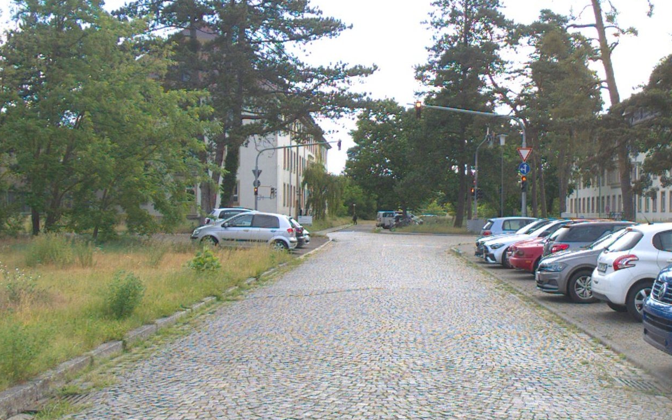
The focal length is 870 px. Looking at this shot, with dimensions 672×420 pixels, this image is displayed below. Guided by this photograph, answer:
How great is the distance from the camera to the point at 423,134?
238 feet

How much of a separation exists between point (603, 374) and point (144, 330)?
5899 mm

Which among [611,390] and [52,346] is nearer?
[611,390]

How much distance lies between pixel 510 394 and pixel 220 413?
2550 mm

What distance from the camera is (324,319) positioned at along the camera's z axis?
489 inches

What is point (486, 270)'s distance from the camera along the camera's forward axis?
24.8 m

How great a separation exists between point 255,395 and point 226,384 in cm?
69

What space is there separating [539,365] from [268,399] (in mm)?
3215

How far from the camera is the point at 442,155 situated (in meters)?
71.9

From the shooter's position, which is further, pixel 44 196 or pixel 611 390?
pixel 44 196

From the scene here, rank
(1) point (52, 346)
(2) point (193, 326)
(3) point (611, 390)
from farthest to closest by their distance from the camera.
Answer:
(2) point (193, 326) > (1) point (52, 346) > (3) point (611, 390)

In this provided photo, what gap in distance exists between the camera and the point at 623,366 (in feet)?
30.7

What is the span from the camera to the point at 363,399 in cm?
730

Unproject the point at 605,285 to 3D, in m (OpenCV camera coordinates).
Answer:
(4.34, 1.16, 13.74)

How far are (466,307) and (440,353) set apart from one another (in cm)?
497

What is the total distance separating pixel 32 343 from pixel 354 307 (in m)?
6.36

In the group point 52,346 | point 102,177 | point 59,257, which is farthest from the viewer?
point 102,177

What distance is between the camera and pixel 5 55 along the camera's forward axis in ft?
97.6

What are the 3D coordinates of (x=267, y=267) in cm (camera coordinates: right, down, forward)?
(-184, 147, 2362)

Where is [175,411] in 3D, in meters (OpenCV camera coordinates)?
(-1.27, 1.53, 7.06)

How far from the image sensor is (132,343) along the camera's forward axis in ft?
35.4

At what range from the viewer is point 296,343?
33.4ft

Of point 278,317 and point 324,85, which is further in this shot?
point 324,85
